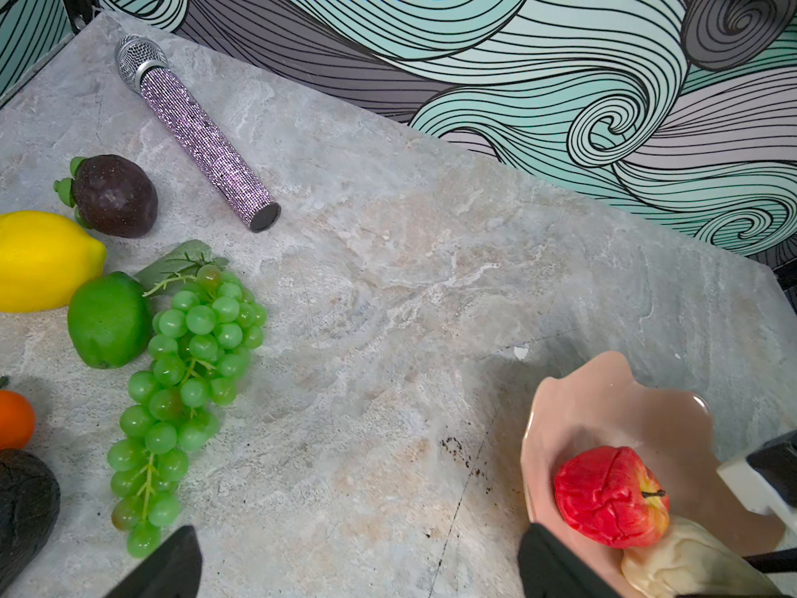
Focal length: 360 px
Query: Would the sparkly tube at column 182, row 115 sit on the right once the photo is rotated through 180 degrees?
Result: Yes.
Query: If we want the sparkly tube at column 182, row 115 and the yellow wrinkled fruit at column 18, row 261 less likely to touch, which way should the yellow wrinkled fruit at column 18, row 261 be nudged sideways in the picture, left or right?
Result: Left.
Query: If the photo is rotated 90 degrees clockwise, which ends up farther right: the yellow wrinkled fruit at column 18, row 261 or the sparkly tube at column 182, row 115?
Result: The sparkly tube.
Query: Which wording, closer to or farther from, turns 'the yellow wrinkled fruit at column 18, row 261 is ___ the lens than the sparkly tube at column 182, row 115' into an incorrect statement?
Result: Farther from.
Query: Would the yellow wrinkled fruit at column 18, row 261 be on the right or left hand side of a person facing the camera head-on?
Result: Right.
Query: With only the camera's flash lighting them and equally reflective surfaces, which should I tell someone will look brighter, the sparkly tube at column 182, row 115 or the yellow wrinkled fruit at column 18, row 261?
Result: The yellow wrinkled fruit.
